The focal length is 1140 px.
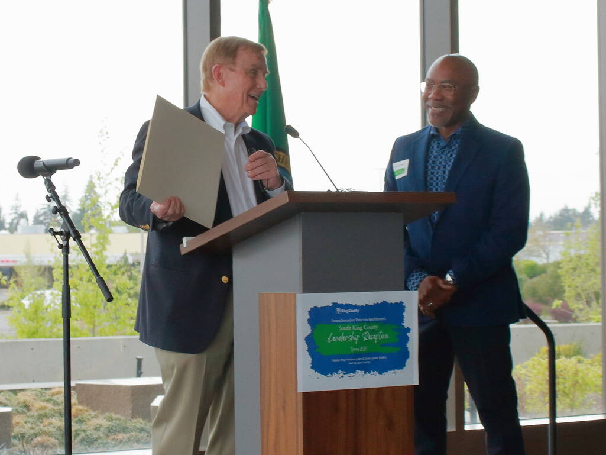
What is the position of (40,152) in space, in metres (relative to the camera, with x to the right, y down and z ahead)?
(-1.16, -0.33, 4.98)

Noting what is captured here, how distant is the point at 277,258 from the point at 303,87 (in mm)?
2858

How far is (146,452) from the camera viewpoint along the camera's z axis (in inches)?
196

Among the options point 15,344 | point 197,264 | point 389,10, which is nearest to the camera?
point 197,264

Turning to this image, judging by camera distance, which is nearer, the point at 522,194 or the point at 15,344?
the point at 522,194

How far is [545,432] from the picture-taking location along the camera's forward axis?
18.8 feet

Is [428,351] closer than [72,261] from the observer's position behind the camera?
Yes

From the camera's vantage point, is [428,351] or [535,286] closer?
[428,351]

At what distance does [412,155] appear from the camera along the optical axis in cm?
377

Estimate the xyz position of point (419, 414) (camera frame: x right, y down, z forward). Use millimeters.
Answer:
(375, 603, 3678)

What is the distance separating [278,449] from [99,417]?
2453mm

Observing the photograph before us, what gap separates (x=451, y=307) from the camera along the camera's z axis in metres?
3.55

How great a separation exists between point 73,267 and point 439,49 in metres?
2.10

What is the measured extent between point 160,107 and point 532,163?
363 centimetres

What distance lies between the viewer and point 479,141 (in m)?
3.64

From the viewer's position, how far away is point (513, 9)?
600cm

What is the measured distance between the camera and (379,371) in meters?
2.78

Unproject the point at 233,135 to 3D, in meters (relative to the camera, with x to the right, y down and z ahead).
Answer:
(-0.20, -0.26, 3.26)

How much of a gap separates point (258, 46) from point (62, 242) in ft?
2.63

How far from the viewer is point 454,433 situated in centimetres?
554

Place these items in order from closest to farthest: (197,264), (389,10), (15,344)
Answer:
(197,264)
(15,344)
(389,10)

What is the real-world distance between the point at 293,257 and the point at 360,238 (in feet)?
0.62

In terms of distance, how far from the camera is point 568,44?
6.13 meters
